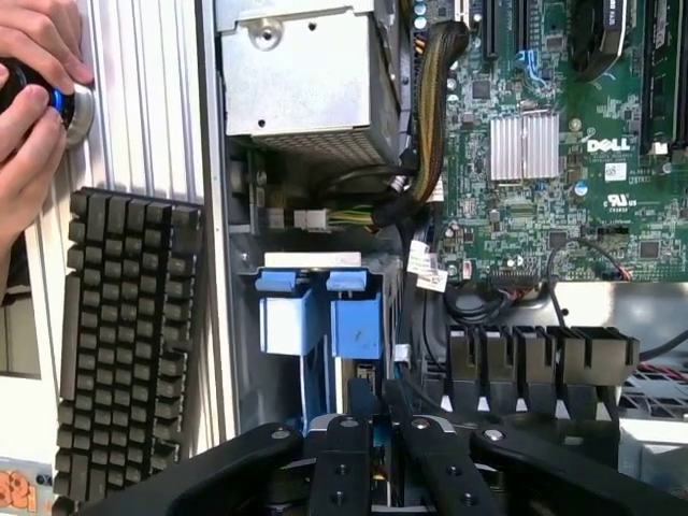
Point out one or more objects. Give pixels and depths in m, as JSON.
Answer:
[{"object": "disk", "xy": [357, 329], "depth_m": 0.190}, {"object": "keyboard", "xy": [124, 345], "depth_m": 0.366}]

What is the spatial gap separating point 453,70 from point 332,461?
28.8cm

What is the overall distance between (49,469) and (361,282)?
0.635m

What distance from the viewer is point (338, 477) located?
8.1 centimetres

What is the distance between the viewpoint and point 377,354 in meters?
0.189

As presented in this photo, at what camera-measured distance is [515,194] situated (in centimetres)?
30.0

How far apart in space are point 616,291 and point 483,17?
216mm

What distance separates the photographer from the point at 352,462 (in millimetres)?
87

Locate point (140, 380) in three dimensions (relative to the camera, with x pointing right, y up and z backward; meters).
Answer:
(-0.177, -0.102, -0.367)

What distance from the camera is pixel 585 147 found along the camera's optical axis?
0.288 meters

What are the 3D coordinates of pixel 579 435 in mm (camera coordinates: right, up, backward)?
(129, -95, -229)

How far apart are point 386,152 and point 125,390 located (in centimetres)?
30.7

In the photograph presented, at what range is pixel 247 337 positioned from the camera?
0.672 ft

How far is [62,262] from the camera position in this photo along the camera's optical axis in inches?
15.98

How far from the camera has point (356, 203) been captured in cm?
28.2

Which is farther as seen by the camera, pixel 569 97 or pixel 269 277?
pixel 569 97

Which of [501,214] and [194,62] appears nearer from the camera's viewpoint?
[501,214]

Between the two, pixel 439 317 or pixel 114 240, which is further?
pixel 114 240
